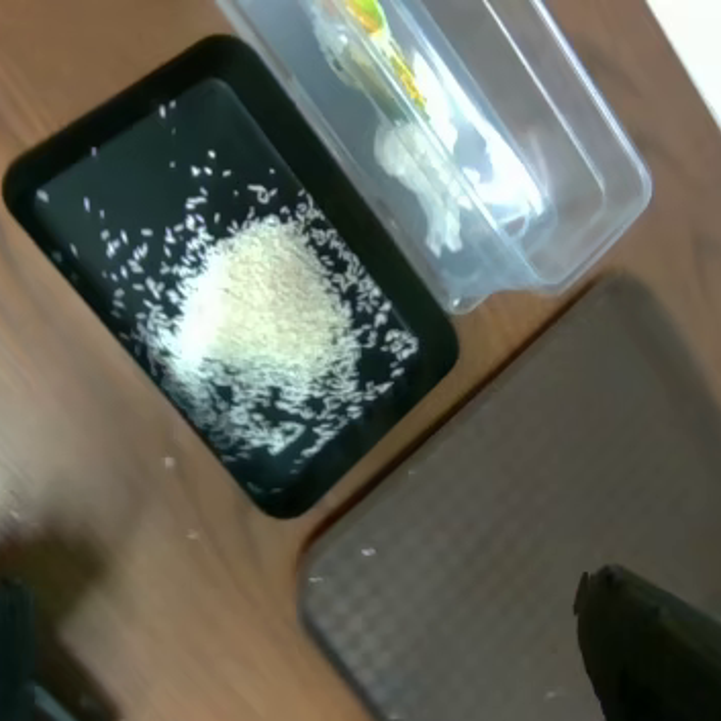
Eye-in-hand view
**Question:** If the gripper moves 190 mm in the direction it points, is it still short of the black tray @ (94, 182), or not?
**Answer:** yes

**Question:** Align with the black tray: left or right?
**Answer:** left

